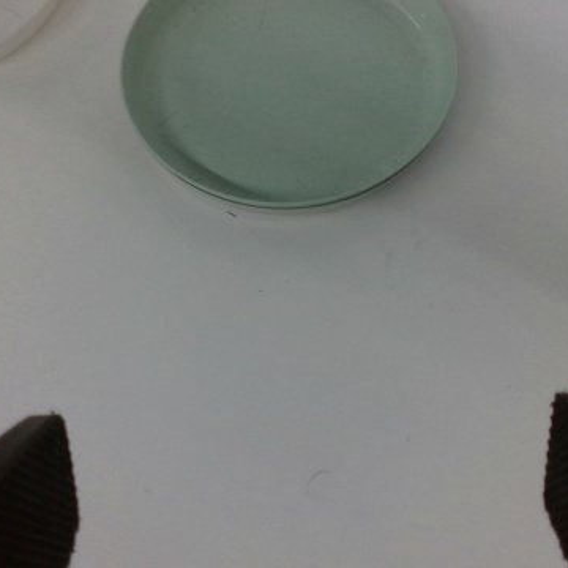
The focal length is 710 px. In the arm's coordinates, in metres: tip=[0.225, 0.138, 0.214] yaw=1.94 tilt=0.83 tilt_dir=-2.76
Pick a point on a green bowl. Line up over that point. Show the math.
Green bowl: at (292, 87)
Where the gripper would land: below the picture
Offset right in the picture ≈ -0.004 m
Offset up in the picture ≈ 0.266 m
Picture right, in the arm's axes = (cos(yaw), sin(yaw)) = (cos(1.94), sin(1.94)) = (-0.361, 0.933)
Picture up, in the arm's axes = (-sin(yaw), cos(yaw)) = (-0.933, -0.361)
Move = offset right × picture right + offset up × picture up = -0.004 × (-0.361, 0.933) + 0.266 × (-0.933, -0.361) = (-0.247, -0.100) m
Target = tip + move = (0.225, 0.138) + (-0.247, -0.100) = (-0.022, 0.038) m
Length of the move = √((-0.247)² + (-0.100)²) = 0.266 m
Lined up to begin with (within 0.02 m)? 0.266 ≥ 0.02, so no
